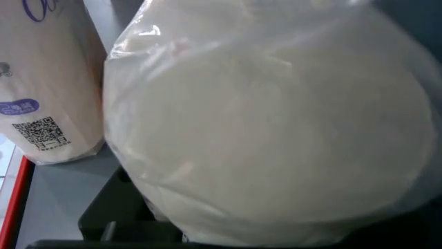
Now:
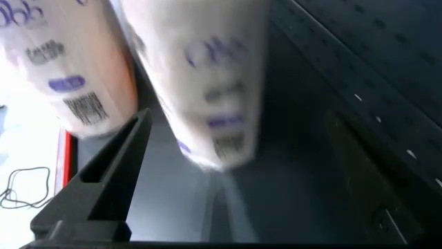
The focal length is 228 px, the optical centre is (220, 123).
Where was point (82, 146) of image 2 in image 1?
[38, 172]
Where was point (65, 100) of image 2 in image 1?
[14, 124]
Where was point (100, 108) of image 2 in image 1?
[59, 134]
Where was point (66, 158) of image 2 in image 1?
[17, 187]
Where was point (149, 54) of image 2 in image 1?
moved
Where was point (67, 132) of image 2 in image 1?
[24, 156]
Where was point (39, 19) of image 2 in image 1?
out of view
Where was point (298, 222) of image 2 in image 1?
out of view
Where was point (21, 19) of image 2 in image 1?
out of view
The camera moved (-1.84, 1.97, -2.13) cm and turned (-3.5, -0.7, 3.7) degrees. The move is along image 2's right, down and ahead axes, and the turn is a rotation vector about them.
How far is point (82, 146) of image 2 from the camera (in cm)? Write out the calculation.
Same point in image 1: (38, 172)
Lens distortion: small
Corrected for the turn = (38, 172) rotated by (3.5, 0.7, -3.7) degrees = (48, 168)
Shift in x = 48 - 82 = -34 px
Pixels from centre = 48 - 220 = -172 px
Depth = (focal length * move right - pixels from centre * move ahead) / shift = (228 * (-1.84) - (-172) * (-2.13)) / (-34) = (-419.52 - 366.36) / (-34) = -785.88 / (-34) = 23.1 cm
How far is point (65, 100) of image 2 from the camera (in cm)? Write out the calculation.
Same point in image 1: (14, 124)
Lens distortion: small
Corrected for the turn = (14, 124) rotated by (3.5, 0.7, -3.7) degrees = (19, 123)
Shift in x = 19 - 65 = -46 px
Pixels from centre = 19 - 220 = -201 px
Depth = (focal length * move right - pixels from centre * move ahead) / shift = (228 * (-1.84) - (-201) * (-2.13)) / (-46) = (-419.52 - 428.13) / (-46) = -847.65 / (-46) = 18.4 cm
